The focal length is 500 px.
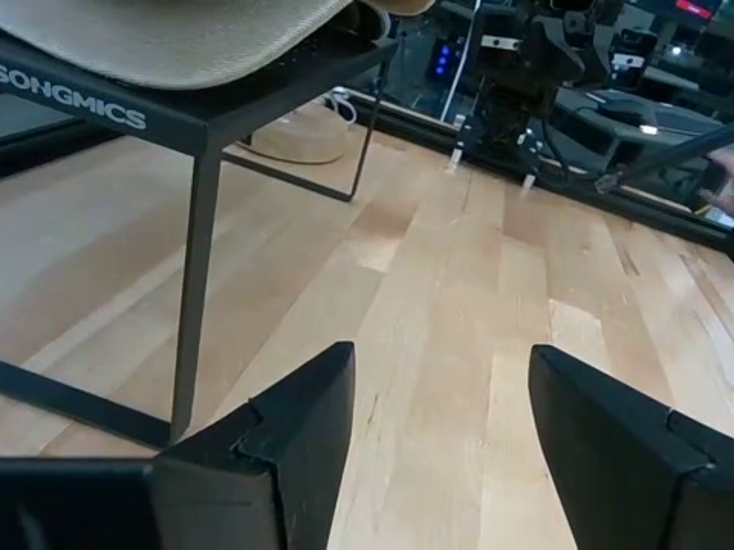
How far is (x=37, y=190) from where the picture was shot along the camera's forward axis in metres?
0.38

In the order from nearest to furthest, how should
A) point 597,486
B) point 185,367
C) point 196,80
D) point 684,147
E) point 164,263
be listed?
point 597,486 < point 196,80 < point 185,367 < point 164,263 < point 684,147

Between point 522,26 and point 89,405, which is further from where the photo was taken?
point 522,26

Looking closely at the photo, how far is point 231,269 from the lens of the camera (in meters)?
0.35

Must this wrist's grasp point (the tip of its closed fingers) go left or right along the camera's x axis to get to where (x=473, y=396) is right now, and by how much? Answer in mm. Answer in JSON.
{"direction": "right", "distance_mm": 52}

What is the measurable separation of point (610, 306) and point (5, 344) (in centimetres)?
46.0

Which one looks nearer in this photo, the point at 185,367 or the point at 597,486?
the point at 597,486

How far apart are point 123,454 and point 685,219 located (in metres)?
0.76

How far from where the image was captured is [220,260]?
36.1cm

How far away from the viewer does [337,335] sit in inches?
12.71

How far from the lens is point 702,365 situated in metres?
0.41

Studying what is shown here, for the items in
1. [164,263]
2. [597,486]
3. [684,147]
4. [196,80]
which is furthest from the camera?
[684,147]

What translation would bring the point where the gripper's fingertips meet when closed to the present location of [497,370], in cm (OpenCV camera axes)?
(7.5, 4.5, 22.7)

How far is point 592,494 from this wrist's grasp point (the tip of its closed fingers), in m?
0.04

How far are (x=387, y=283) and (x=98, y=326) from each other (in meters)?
0.20

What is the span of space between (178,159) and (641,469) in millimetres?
490

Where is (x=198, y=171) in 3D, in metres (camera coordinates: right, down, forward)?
(-0.053, -0.032, 0.158)

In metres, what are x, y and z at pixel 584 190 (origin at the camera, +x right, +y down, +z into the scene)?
(0.311, -0.121, 0.693)

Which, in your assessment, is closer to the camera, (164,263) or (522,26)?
(164,263)

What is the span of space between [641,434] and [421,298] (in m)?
0.32

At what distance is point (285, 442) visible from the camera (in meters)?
0.06

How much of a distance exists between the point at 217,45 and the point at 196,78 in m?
0.01

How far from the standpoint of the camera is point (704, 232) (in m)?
0.68

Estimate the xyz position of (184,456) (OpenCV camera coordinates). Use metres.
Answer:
(-0.022, 0.022, 0.061)

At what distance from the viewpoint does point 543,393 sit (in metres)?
0.09

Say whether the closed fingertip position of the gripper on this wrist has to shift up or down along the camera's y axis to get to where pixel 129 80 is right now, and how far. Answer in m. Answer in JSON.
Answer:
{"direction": "up", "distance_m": 0.079}

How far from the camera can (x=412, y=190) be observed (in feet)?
1.87
